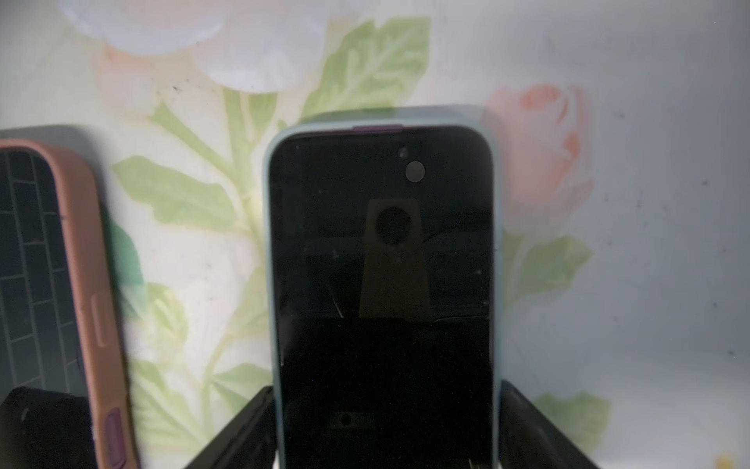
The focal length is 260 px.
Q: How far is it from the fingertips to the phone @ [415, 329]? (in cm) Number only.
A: 3.1
